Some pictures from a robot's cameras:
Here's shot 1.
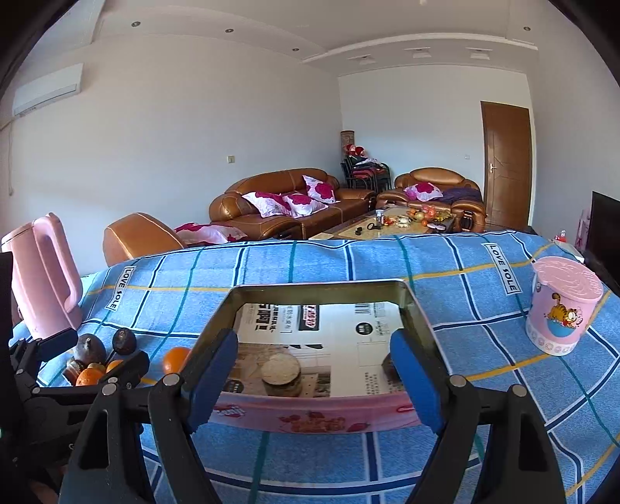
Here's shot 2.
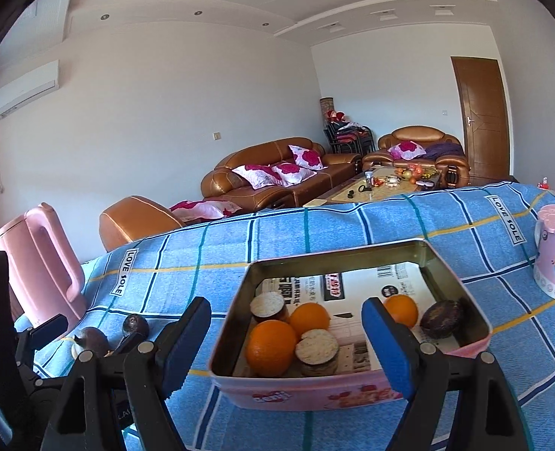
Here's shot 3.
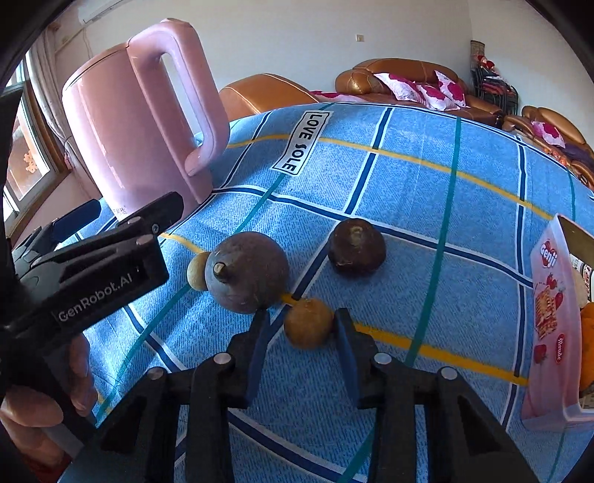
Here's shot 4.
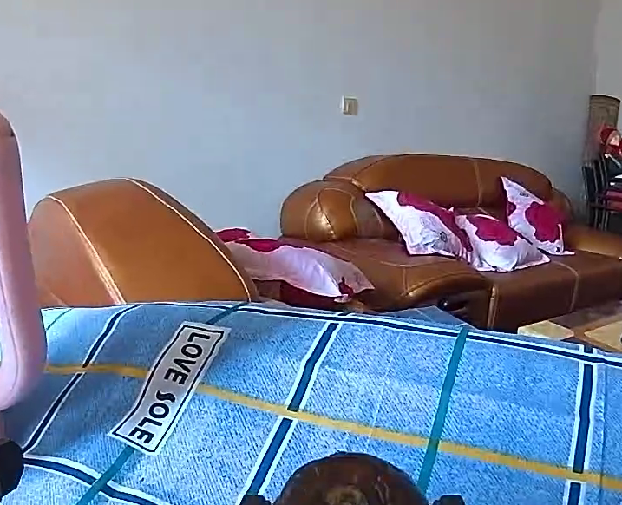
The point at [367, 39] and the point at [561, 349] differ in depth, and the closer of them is the point at [561, 349].
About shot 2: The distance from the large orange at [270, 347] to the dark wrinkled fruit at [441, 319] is 136 millimetres.
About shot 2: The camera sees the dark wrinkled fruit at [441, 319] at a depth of 137 millimetres.
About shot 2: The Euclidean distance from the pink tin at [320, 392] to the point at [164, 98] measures 2740 millimetres.
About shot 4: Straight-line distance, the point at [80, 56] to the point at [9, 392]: 2106 millimetres.
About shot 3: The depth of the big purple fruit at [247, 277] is 112 millimetres.
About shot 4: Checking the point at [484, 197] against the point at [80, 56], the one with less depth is the point at [80, 56].
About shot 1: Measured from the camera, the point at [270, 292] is 273 millimetres away.
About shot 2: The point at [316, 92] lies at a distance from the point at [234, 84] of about 1944 millimetres.
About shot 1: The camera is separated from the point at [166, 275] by 334 millimetres.
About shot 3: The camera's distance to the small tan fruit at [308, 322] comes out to 107 millimetres.
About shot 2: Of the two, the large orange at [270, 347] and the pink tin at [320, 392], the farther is the large orange.
